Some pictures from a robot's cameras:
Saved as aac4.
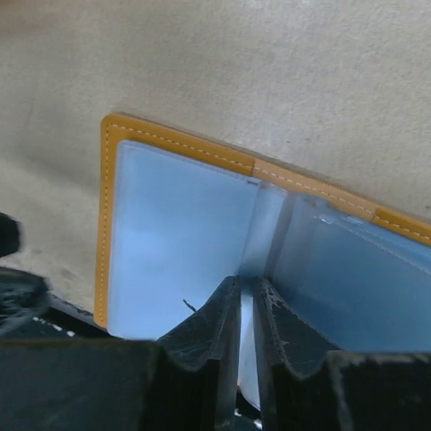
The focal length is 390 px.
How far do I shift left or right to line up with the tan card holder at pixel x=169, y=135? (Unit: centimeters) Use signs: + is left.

2.7

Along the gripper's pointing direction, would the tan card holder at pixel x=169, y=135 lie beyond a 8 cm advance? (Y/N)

N.

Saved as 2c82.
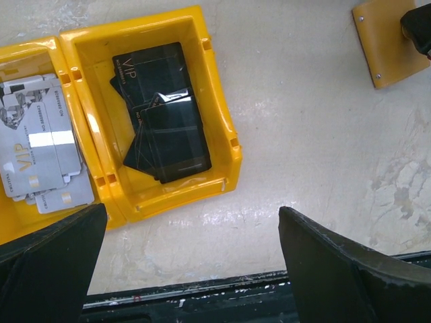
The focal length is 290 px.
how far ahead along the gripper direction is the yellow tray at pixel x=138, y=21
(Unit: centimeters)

16.6

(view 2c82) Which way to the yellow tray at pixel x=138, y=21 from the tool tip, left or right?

left

